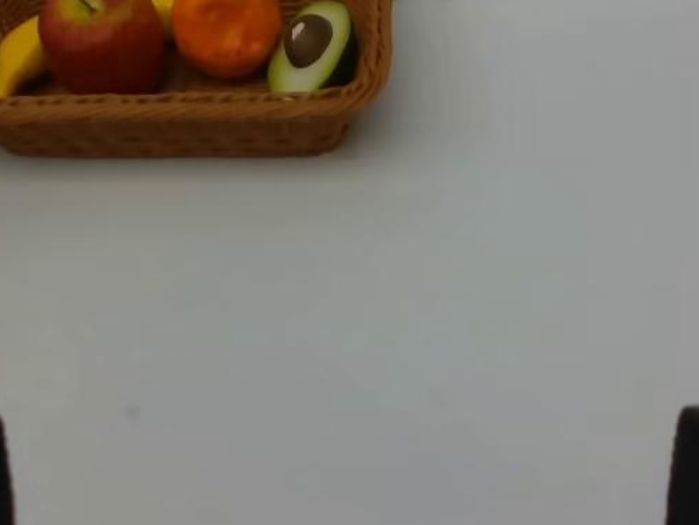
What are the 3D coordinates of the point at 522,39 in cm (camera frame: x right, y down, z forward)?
(12.7, -16.3, 61.8)

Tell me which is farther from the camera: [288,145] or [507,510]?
[288,145]

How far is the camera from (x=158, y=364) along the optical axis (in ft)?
1.472

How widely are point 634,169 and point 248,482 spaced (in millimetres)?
302

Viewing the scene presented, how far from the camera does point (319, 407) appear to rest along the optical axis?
42.7 centimetres

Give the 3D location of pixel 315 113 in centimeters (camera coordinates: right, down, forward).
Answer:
(-2.0, -8.6, 48.4)

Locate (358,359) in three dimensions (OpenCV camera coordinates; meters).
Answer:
(0.005, 0.051, 0.444)

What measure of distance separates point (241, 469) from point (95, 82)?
0.277 m

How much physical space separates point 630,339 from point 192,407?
0.751ft

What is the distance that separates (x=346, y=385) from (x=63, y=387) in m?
0.149

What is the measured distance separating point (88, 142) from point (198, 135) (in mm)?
73

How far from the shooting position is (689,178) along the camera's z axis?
51.8 cm

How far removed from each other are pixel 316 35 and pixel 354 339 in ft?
0.674

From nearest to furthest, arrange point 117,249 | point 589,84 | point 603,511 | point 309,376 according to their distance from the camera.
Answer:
1. point 603,511
2. point 309,376
3. point 117,249
4. point 589,84

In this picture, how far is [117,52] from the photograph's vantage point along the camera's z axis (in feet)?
1.735

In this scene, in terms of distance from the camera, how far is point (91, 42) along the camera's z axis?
0.519 meters

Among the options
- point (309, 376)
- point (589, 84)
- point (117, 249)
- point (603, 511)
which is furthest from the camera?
point (589, 84)

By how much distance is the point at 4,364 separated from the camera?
453mm

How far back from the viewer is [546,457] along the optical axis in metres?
0.405

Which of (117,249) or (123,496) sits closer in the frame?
(123,496)

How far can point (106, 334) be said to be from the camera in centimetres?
46.2

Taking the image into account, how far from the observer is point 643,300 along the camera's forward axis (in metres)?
0.461
